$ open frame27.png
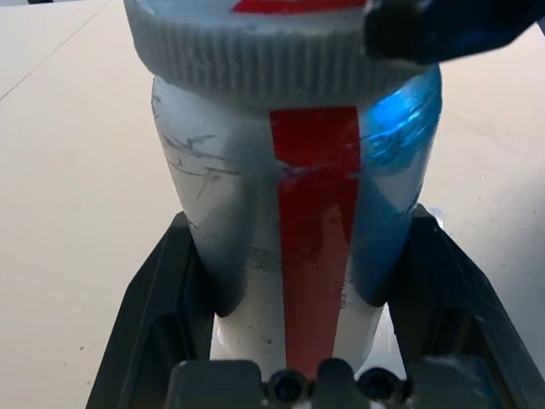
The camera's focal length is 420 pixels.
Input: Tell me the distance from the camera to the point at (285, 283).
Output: 8.3 centimetres
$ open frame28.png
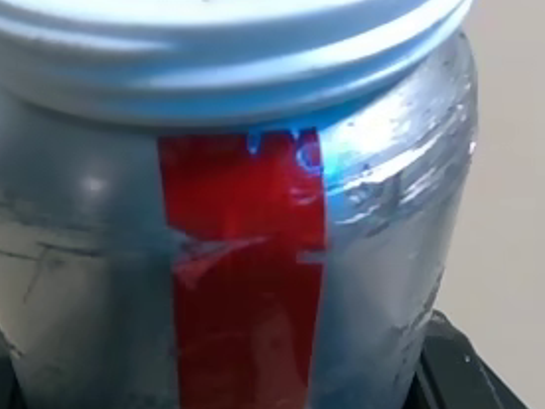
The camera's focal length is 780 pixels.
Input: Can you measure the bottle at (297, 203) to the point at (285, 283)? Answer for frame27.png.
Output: 2.2 centimetres
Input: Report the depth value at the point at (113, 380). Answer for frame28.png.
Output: 7.2 centimetres
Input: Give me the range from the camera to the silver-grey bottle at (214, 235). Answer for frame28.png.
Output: 6.2 centimetres
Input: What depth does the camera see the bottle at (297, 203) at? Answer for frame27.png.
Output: 6.8 centimetres
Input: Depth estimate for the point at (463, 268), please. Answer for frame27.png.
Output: 8.5 centimetres
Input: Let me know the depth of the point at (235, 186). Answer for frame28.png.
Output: 6.1 centimetres
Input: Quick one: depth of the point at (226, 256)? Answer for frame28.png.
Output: 6.3 centimetres
